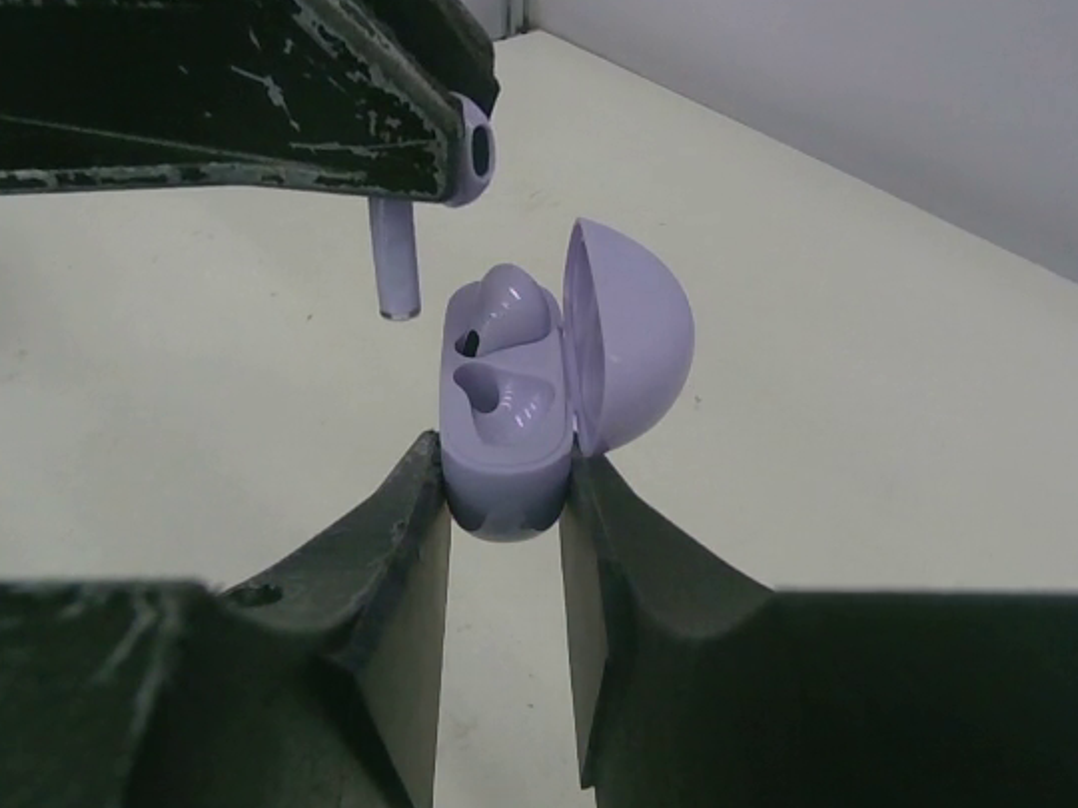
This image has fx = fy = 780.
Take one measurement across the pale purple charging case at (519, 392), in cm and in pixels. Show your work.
Actual size ≈ 4.5 cm
Endpoints: (443, 466), (657, 260)
Size in pixels = √((657 - 443)² + (466 - 260)²) = 297 px
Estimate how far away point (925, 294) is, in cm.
50.4
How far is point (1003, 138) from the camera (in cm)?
54.1
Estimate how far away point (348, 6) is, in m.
0.089
